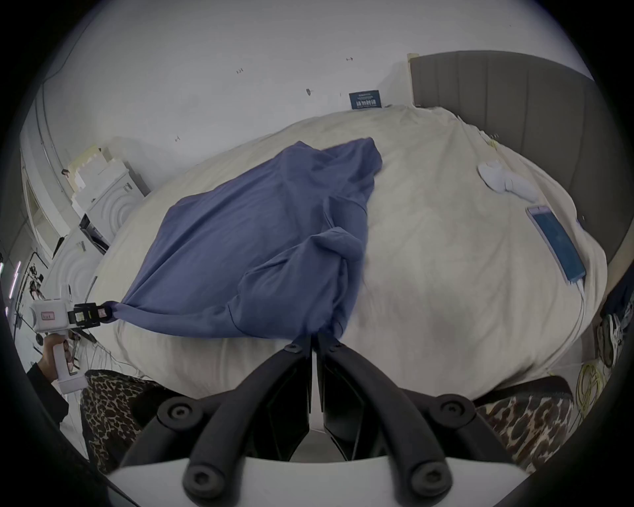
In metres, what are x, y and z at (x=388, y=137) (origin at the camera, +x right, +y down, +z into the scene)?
(0.189, -0.311, 0.415)

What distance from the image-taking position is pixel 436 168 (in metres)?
0.283

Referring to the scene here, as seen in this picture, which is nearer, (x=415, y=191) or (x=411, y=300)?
(x=411, y=300)

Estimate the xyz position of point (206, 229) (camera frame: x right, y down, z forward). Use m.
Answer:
(-0.244, -0.053, 0.364)

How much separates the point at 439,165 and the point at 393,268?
0.252m

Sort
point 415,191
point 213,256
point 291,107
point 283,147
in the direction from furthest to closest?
point 291,107 → point 283,147 → point 213,256 → point 415,191

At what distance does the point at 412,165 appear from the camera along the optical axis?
0.306 meters

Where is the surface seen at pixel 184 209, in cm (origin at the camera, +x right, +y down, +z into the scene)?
(-40.5, -13.5, 46.7)

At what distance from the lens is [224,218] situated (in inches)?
14.59

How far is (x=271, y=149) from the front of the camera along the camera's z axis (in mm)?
602

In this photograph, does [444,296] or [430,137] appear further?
[430,137]

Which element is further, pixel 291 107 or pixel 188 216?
pixel 291 107

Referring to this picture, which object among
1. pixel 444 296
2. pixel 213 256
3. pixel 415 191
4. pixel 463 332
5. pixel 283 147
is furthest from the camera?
pixel 283 147

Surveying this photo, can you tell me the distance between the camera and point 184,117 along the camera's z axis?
0.839m

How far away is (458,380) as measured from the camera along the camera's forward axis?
112mm

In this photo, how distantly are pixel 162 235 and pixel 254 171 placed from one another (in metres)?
0.325

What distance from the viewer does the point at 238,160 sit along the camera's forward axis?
64.5cm

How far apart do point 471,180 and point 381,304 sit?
0.925 feet

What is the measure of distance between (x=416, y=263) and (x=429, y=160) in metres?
0.252

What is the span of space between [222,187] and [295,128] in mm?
549

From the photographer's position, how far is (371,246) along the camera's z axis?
0.749 ft

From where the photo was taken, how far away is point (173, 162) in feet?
3.578

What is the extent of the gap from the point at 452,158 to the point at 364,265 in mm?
314
